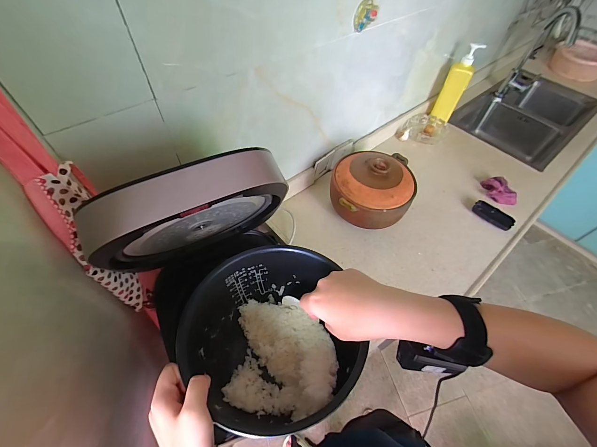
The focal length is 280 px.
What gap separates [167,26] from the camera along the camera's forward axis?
0.38 metres

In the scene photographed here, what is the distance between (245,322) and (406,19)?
80.2 cm

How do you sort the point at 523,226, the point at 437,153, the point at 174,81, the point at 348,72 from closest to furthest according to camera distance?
the point at 174,81
the point at 348,72
the point at 523,226
the point at 437,153

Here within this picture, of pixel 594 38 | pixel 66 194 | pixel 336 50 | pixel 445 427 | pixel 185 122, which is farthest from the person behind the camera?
pixel 594 38

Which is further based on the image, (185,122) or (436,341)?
(185,122)

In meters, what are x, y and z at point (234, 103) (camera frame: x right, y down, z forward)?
(-0.120, -0.226, 0.521)

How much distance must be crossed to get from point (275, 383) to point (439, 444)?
1.19 meters

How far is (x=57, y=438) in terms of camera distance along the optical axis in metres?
0.41

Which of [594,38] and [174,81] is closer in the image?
[174,81]

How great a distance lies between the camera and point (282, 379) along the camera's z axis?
0.42 metres

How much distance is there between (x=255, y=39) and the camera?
472mm

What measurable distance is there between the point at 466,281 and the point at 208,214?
0.66 m

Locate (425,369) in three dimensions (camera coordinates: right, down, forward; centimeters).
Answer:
(14.0, 16.1, 30.4)

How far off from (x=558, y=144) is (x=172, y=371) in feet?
5.12

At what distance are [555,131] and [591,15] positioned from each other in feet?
2.97

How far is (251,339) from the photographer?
1.507 feet

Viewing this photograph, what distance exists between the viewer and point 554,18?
40.01 inches

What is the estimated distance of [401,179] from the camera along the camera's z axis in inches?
27.69

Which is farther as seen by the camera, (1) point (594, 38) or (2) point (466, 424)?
(1) point (594, 38)

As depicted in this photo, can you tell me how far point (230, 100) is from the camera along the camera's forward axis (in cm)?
51.2

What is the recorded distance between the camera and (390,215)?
2.244 feet

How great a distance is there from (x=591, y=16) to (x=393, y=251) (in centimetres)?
186.2

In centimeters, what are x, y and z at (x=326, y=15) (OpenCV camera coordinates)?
(5.3, -40.0, 53.3)
